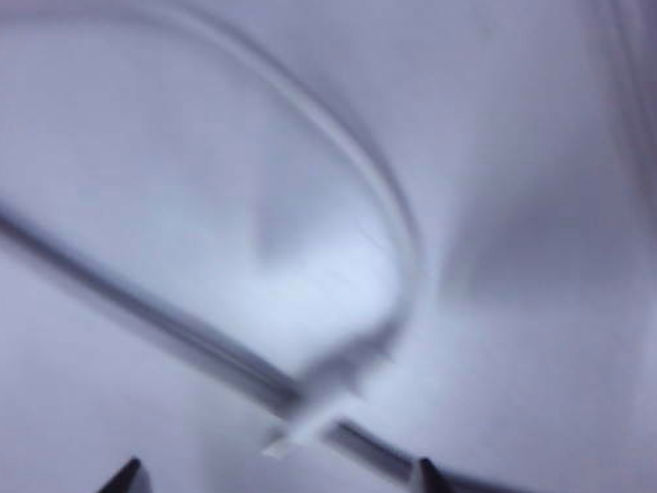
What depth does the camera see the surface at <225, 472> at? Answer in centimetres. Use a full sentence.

The z-distance from the camera to the surface at <225, 472> is 15.9 centimetres.

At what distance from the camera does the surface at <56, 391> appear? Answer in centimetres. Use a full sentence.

The scene depth at the surface at <56, 391> is 15.6 centimetres.

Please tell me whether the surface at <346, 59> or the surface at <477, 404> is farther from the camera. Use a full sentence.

Depth comparison of the surface at <346, 59> and the surface at <477, 404>: the farther is the surface at <477, 404>.

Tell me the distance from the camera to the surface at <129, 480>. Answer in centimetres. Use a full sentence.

In this image, the depth of the surface at <129, 480> is roughly 8.8 centimetres.

